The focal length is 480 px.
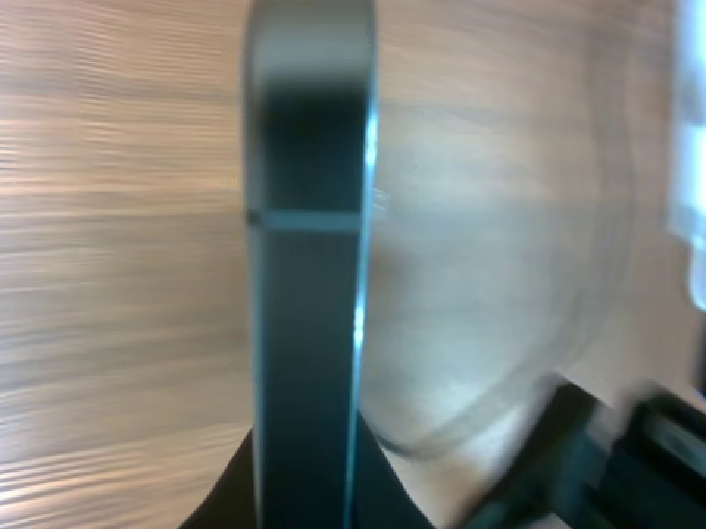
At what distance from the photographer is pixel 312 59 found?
0.044m

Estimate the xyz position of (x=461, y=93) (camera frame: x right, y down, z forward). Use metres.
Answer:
(0.065, -0.104, 0.296)

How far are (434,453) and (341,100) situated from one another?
0.361 metres

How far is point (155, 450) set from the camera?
25.1 cm

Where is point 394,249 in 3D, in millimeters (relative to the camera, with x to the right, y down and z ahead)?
(25, -10, 299)

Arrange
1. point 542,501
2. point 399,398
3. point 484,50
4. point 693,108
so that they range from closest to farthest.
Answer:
point 542,501 → point 484,50 → point 399,398 → point 693,108

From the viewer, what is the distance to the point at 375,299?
0.301 metres

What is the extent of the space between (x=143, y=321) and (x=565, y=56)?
12.43 inches

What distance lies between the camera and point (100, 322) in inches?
8.71

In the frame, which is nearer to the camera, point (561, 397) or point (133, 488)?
point (561, 397)

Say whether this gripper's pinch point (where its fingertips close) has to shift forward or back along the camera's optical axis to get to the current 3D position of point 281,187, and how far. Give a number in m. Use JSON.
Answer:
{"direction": "back", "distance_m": 0.048}

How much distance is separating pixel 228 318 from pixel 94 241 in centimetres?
7.8

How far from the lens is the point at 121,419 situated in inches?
9.34

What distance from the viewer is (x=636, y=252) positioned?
0.428 m

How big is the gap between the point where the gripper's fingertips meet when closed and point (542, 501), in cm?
12.4

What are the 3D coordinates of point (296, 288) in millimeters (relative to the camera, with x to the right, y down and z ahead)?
(-6, 3, 49)

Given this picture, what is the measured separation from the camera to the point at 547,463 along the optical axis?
0.168m

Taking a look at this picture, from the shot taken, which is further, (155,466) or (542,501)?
(155,466)

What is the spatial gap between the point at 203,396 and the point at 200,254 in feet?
0.263

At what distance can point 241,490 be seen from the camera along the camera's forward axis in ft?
0.200

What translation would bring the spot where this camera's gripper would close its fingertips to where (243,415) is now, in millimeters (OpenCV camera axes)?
(-55, 54, 178)

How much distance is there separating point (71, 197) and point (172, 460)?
15.2 cm

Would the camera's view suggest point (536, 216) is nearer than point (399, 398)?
No

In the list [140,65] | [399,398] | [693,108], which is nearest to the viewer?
[140,65]

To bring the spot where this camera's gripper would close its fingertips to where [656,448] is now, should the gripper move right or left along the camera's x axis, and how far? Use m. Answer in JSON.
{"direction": "right", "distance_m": 0.112}

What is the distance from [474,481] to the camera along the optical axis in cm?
39.6

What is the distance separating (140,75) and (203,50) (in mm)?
32
